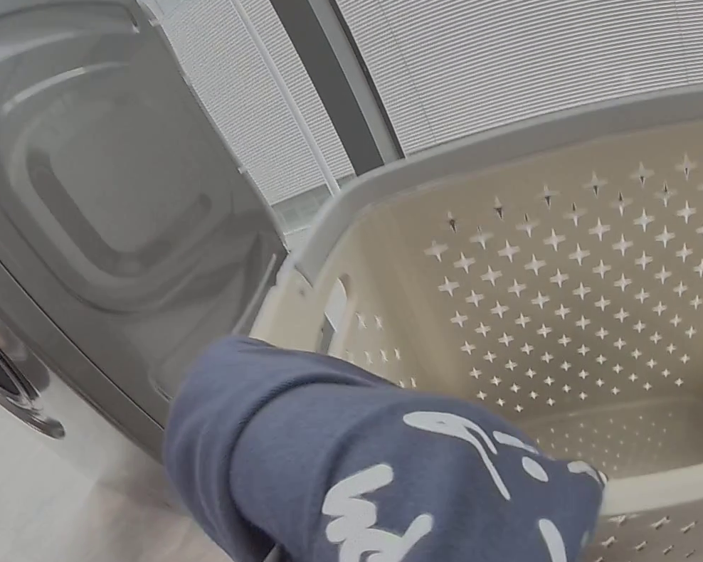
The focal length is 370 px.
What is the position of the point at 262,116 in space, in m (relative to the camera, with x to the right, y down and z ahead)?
(-0.215, -0.412, 0.870)

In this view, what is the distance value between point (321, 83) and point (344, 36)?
15.5 centimetres

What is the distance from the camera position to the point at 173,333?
369mm

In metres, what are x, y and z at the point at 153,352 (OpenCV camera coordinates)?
(-0.202, 0.070, 0.341)

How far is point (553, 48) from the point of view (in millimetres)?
658

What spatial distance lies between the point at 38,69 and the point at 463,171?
0.415 m

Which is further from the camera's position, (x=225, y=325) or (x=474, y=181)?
(x=225, y=325)

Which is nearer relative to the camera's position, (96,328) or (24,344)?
(24,344)

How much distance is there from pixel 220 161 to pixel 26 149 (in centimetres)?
26.5

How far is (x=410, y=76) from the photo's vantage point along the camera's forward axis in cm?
77.0

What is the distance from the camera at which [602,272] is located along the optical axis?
0.296m

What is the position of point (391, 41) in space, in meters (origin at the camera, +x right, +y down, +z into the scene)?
(0.090, -0.518, 0.732)

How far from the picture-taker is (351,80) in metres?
0.682

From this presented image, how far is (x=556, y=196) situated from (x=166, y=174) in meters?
0.406

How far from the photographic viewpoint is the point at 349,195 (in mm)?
288

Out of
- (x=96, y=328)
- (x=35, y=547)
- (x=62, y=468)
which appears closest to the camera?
(x=96, y=328)

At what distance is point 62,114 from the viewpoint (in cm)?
29.2

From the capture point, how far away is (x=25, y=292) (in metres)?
0.240

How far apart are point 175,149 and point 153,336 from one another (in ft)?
0.780

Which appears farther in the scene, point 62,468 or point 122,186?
point 62,468

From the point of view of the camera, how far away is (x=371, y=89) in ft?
2.621

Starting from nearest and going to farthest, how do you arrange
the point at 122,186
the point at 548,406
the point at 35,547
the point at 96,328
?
the point at 96,328
the point at 122,186
the point at 548,406
the point at 35,547

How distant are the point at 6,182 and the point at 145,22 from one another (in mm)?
317
